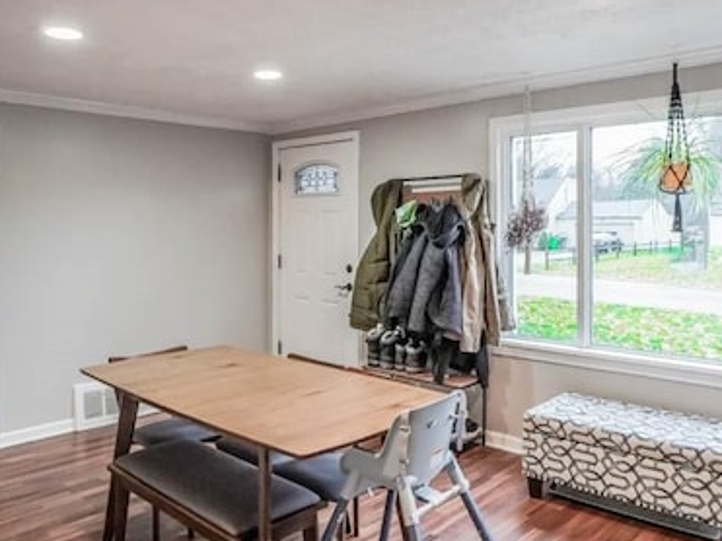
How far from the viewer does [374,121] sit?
4.63 metres

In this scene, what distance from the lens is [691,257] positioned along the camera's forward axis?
10.9ft

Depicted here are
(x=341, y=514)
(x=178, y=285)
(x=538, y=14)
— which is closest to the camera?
(x=341, y=514)

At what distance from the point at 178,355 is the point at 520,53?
225 cm

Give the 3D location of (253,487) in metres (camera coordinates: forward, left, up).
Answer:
(2.24, 0.37, -0.76)

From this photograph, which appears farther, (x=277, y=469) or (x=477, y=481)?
(x=477, y=481)

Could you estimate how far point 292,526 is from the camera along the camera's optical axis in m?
2.07

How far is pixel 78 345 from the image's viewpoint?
4.43 m

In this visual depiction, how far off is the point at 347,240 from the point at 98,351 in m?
1.94

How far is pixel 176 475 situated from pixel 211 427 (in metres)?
0.52

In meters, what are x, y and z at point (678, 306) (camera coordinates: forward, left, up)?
(3.38, -1.72, -0.20)

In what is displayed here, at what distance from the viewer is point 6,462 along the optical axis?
3.87 metres

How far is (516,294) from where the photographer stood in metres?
4.03

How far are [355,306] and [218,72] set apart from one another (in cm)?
178

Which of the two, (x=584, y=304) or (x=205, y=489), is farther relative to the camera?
(x=584, y=304)

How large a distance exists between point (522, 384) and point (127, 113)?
3.28 m

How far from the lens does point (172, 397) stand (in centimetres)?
231

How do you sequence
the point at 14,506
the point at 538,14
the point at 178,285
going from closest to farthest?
the point at 538,14 → the point at 14,506 → the point at 178,285

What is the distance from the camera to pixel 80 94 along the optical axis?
4.09m

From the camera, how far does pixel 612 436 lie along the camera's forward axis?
2.99 metres

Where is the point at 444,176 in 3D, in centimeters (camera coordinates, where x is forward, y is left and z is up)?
(419, -56, 62)

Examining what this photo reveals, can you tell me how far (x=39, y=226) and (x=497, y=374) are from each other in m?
3.11

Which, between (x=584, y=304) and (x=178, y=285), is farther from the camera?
(x=178, y=285)
